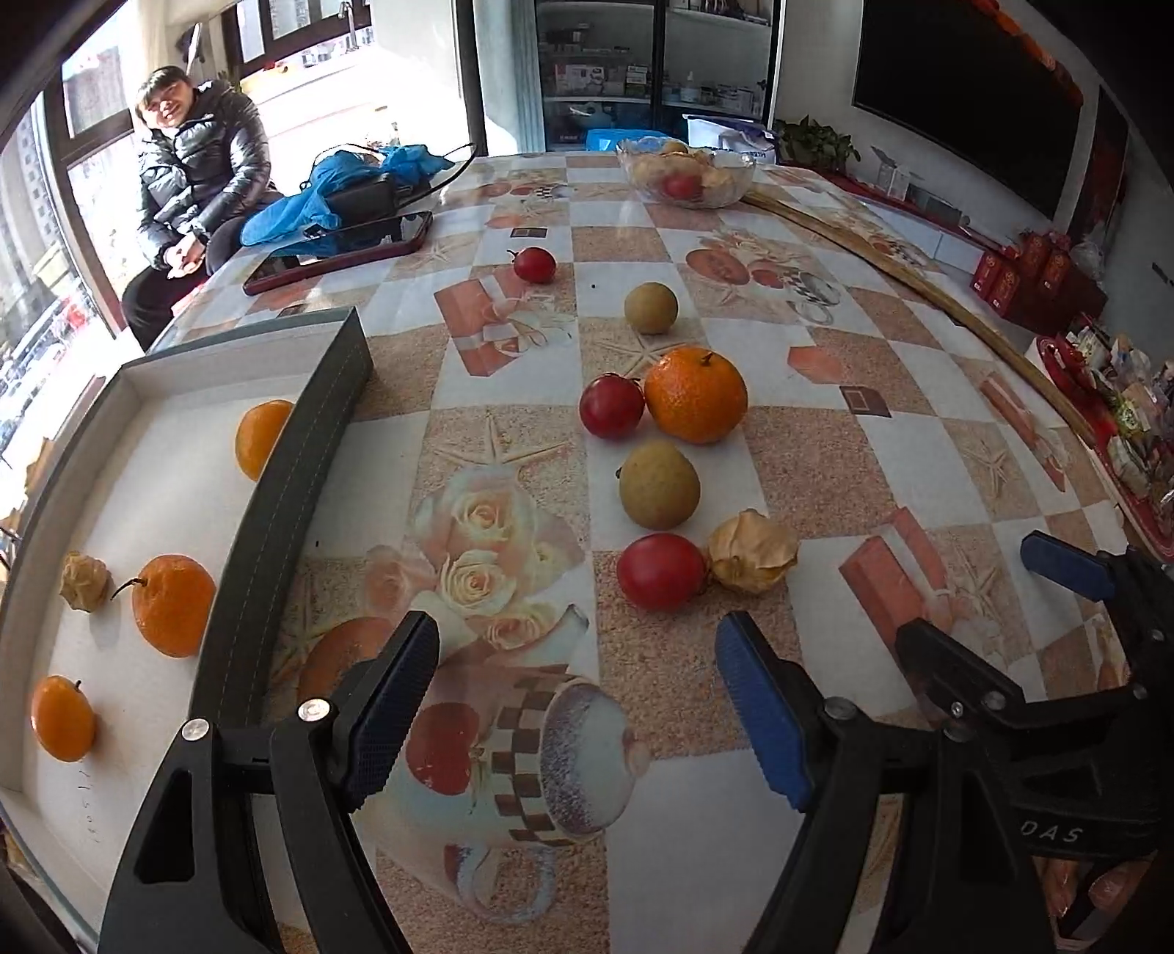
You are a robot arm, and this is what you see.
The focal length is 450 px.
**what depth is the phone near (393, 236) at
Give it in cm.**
28.4

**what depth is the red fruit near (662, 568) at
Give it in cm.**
11.9

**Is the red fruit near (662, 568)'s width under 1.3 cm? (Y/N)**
N

